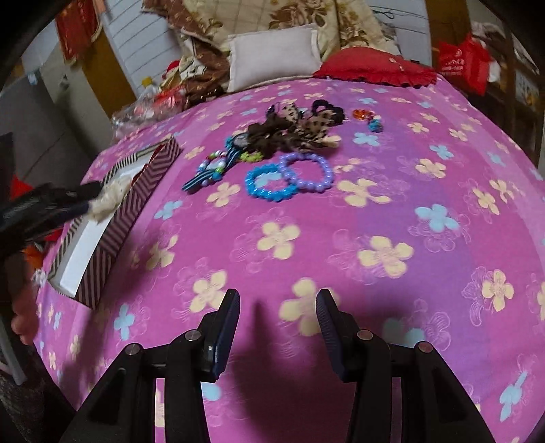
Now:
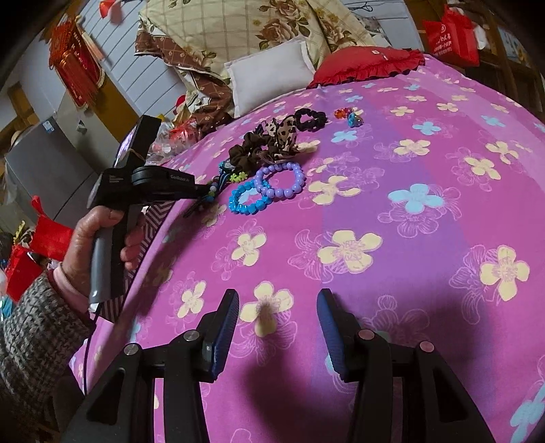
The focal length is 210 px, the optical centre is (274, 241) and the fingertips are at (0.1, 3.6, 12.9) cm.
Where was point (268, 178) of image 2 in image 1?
[289, 165]
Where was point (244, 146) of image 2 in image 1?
[266, 126]
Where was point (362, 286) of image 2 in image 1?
[400, 290]
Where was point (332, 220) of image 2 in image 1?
[368, 224]
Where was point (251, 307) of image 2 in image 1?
[292, 305]
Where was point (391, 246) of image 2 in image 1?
[420, 257]
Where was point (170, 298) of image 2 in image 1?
[175, 286]
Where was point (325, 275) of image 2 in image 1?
[367, 278]
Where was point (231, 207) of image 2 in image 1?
[250, 189]
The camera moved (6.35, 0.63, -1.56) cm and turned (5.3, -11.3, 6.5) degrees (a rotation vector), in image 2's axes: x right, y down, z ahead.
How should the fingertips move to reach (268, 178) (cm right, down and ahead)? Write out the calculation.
In image 1: (289, 165)
Lens distortion: small
Corrected for the turn = (289, 165) rotated by (-5.3, 11.3, -6.5) degrees = (323, 181)
Shift in x = 323 - 268 = 55 px
Pixels from centre = 323 - 274 = 49 px
Depth = (focal length * move right - pixels from centre * move ahead) / shift = (210 * 6.35 - 49 * (-1.56)) / 55 = (1333.5 - (-76.44)) / 55 = 1409.94 / 55 = 25.6 cm
Right of the camera ~ -0.7 cm
Down from the camera ~ -7.9 cm
From the fingertips = (right, down, depth) - fingertips = (-0.7, -7.9, 25.6) - (0.1, 3.6, 12.9) = (-0.8, -11.5, 12.7) cm
Is that point where the fingertips would close? no
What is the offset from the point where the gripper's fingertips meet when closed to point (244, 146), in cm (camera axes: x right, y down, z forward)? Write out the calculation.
In image 1: (266, 126)
Lens distortion: noticeable, but triangulation still works here
Corrected for the turn = (266, 126) rotated by (-5.3, 11.3, -6.5) degrees = (296, 149)
Shift in x = 296 - 244 = 52 px
Pixels from centre = 296 - 274 = 22 px
Depth = (focal length * move right - pixels from centre * move ahead) / shift = (210 * 6.35 - 22 * (-1.56)) / 52 = (1333.5 - (-34.32)) / 52 = 1367.82 / 52 = 26.3 cm
Right of the camera ~ -4.1 cm
Down from the camera ~ -12.9 cm
From the fingertips = (right, down, depth) - fingertips = (-4.1, -12.9, 26.3) - (0.1, 3.6, 12.9) = (-4.2, -16.5, 13.4) cm
Is that point where the fingertips would close? no
